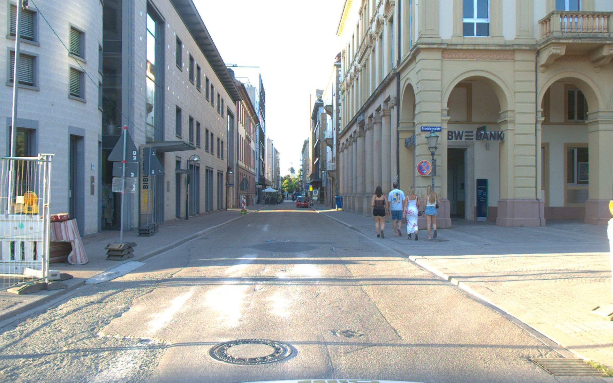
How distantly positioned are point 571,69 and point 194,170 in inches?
860

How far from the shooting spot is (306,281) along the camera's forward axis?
8.70 m

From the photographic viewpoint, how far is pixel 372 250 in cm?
1332

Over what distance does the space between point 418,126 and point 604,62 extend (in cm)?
781

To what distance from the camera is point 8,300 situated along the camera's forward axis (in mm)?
7447

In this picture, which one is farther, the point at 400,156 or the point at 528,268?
the point at 400,156

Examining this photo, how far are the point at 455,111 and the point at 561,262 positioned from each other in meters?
16.1

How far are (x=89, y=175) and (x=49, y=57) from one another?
12.3ft

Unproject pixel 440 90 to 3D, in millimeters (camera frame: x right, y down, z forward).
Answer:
(5213, -3787, 20902)

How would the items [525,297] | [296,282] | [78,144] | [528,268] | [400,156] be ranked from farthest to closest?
1. [400,156]
2. [78,144]
3. [528,268]
4. [296,282]
5. [525,297]

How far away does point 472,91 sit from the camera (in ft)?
82.7

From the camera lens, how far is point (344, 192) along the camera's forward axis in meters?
49.2

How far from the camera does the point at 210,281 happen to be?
864cm

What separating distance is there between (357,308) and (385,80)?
2148cm

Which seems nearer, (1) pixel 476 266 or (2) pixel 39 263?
(2) pixel 39 263

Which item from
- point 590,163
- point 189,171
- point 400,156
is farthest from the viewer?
point 189,171

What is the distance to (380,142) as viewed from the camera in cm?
3148

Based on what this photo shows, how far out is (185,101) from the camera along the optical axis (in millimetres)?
30193

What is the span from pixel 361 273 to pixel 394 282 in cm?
95

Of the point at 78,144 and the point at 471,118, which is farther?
the point at 471,118

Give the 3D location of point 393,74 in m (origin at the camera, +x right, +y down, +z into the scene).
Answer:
(3.98, -5.28, 25.08)

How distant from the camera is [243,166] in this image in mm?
66317

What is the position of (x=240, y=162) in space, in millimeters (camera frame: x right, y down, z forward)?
(-8646, -2936, 62526)
